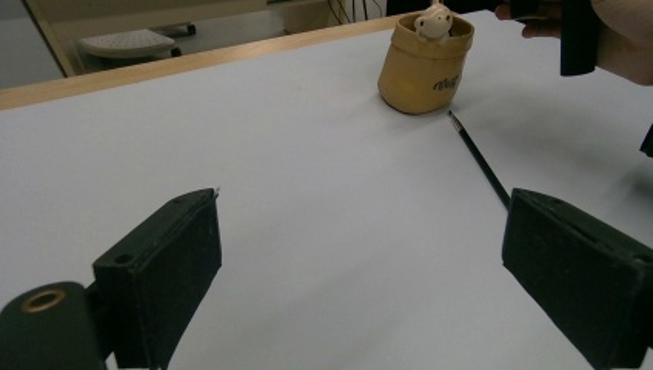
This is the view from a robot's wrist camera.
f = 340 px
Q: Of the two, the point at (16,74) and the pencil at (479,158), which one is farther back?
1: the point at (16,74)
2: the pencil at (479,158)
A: 1
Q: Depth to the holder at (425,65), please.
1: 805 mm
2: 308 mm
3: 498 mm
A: 2
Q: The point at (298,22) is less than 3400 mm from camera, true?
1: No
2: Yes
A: 2
